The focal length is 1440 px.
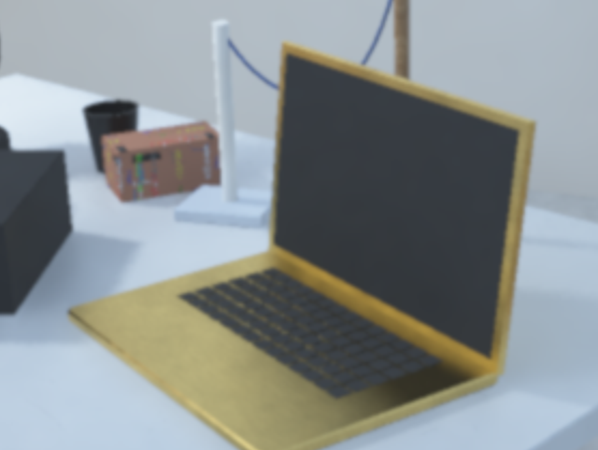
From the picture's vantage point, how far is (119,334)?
1.297 meters

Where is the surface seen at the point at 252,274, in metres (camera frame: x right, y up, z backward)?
(-0.046, -0.049, -1.414)

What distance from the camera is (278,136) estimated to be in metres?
1.436

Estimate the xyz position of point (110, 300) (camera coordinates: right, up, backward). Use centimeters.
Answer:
(-18.0, -7.2, -137.0)

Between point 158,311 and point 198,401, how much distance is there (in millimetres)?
189

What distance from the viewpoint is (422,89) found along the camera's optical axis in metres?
1.243

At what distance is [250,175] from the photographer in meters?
1.730

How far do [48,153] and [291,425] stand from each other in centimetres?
53.4

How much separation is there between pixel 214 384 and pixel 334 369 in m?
0.103

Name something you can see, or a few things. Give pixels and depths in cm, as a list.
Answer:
- box (162,160): 165.7 cm
- laptop (345,270): 136.5 cm

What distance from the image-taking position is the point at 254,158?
1.790m

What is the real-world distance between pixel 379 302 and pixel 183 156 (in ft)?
1.394

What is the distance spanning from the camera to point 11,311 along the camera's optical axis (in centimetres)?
137.2

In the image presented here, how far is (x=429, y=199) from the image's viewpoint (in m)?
1.250

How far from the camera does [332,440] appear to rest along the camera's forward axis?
1118 mm
